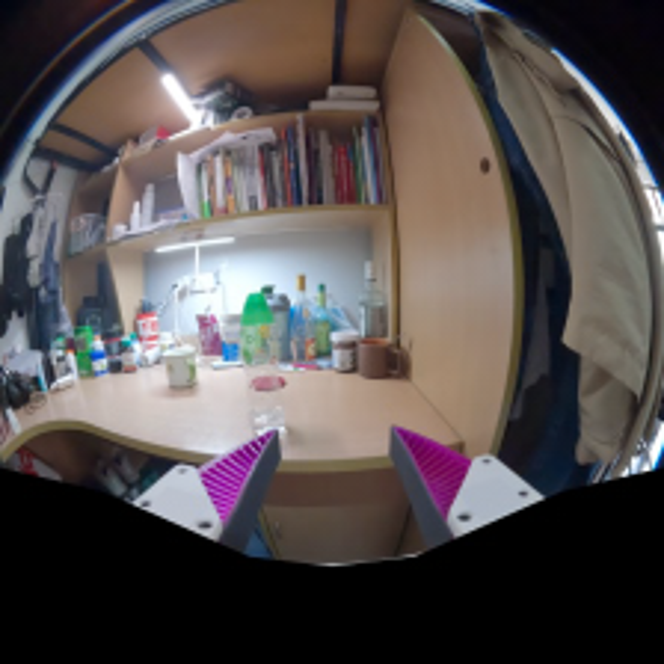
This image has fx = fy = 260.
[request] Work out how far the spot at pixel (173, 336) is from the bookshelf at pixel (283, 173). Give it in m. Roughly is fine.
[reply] 0.71 m.
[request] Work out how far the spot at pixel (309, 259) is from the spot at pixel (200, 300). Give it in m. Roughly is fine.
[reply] 0.52 m.
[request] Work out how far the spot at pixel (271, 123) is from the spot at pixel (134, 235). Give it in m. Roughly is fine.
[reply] 0.55 m.
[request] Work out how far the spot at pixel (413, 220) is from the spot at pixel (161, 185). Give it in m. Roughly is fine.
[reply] 1.18 m.
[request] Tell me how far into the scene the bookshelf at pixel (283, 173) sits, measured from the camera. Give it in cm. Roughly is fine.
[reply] 66 cm.
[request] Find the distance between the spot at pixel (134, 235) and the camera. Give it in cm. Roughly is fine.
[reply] 56 cm.
